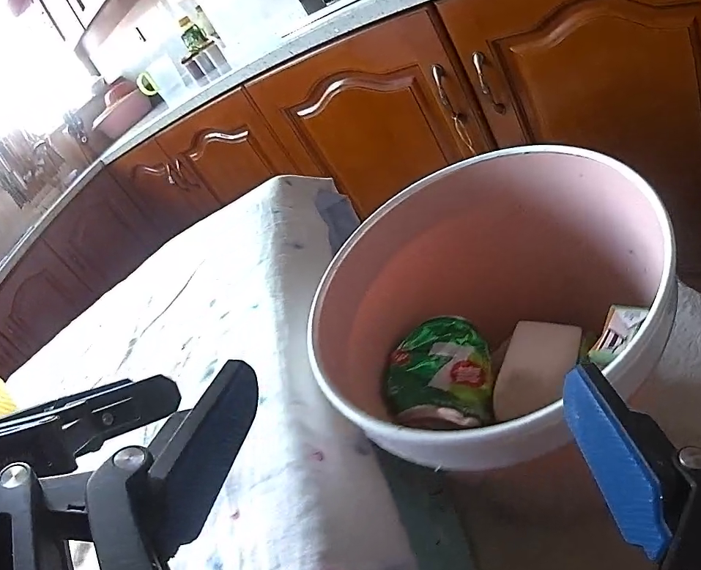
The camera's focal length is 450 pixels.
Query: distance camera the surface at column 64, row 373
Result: 19.1 inches
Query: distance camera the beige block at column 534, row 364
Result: 10.9 inches
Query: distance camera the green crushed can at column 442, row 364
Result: 11.8 inches
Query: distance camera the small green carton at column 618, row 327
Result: 8.7 inches
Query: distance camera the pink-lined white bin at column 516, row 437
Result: 5.9 inches
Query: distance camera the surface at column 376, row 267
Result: 12.0 inches
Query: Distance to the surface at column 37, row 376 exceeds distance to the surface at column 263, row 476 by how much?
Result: 12.7 inches
